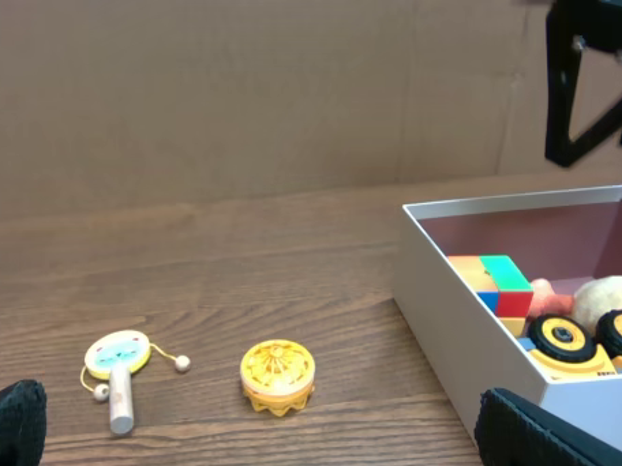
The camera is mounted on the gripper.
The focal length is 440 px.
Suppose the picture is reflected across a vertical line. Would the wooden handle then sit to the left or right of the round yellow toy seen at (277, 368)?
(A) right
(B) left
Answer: (A)
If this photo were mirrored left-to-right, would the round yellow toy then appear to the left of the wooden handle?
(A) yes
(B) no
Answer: (A)
